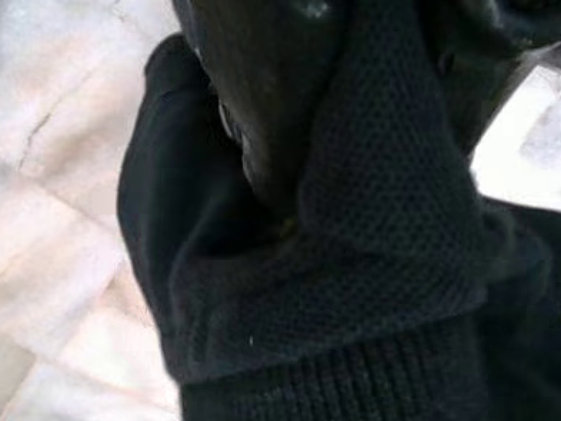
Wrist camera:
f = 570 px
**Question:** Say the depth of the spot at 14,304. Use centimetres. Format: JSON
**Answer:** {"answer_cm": 90.3}

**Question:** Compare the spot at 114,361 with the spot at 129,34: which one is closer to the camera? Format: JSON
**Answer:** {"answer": "spot at 129,34"}

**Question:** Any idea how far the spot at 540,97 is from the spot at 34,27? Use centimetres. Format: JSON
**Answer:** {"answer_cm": 71.0}

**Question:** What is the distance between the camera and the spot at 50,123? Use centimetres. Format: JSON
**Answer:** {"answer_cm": 81.9}

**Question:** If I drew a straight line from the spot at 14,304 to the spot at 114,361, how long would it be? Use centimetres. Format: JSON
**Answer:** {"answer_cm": 18.0}

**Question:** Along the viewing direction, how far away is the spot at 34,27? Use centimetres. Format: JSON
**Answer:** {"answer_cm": 77.8}

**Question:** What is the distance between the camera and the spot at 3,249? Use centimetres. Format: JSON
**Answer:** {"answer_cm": 87.3}

